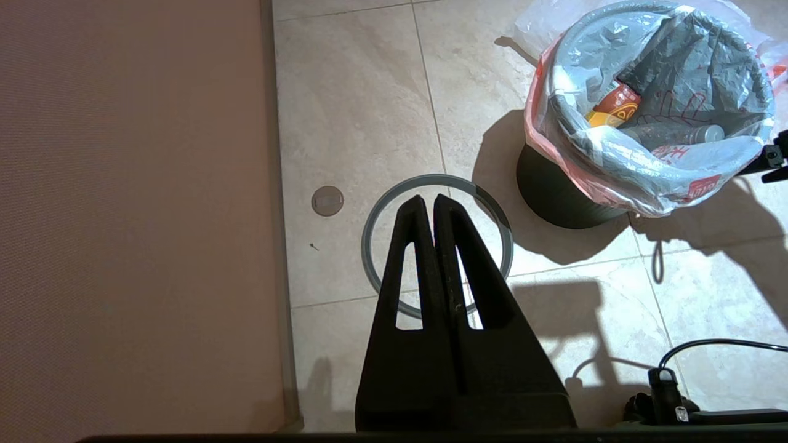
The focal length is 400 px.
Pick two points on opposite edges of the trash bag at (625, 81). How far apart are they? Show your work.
True size ≈ 24.7 cm
Edges: (567, 30), (732, 176)
Size in the image = sqrt((732 - 567)^2 + (176 - 30)^2) = 220 px
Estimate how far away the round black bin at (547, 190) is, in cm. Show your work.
True size ≈ 16.3 cm
Edges: (516, 169), (599, 224)
Size in the image = sqrt((599 - 516)^2 + (224 - 169)^2) = 100 px
Depth = focal length * true size / size in the image = 400 * 16.3 / 100 = 65.2 cm
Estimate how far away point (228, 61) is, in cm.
55.8
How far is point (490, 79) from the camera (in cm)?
79.9
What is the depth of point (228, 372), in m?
0.428
